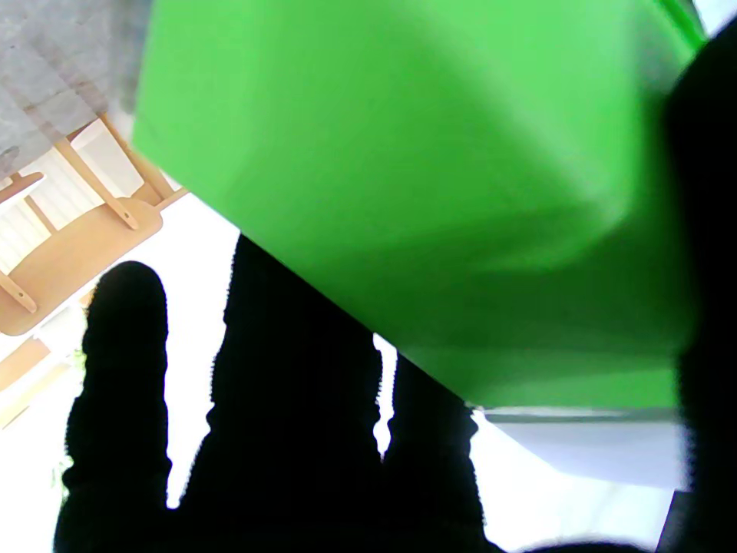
In camera coordinates, the spot at (86,269) has a depth of 378 millimetres.
In camera coordinates, the spot at (39,182) has a depth of 378 millimetres.
In camera coordinates, the spot at (145,240) has a depth of 401 millimetres.
In camera coordinates, the spot at (58,288) has a depth of 368 millimetres.
In camera coordinates, the spot at (47,293) has a depth of 364 millimetres.
In camera coordinates, the spot at (6,490) has a depth of 332 millimetres.
By my estimate, the spot at (112,177) is 402 millimetres from the camera.
Taking depth into account, the spot at (112,177) and the spot at (6,490) are 301 millimetres apart.
